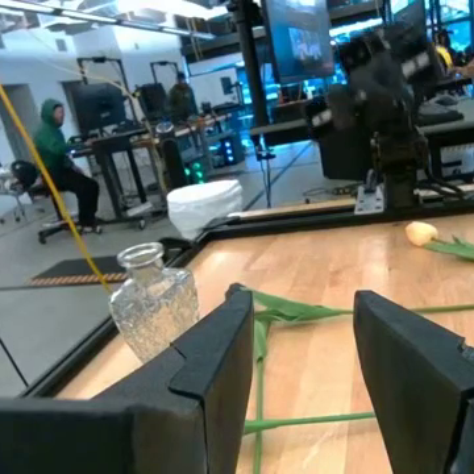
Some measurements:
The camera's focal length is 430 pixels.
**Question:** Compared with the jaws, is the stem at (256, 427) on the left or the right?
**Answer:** That's left.

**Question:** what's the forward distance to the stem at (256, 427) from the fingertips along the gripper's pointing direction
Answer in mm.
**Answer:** Looks like 162 mm.

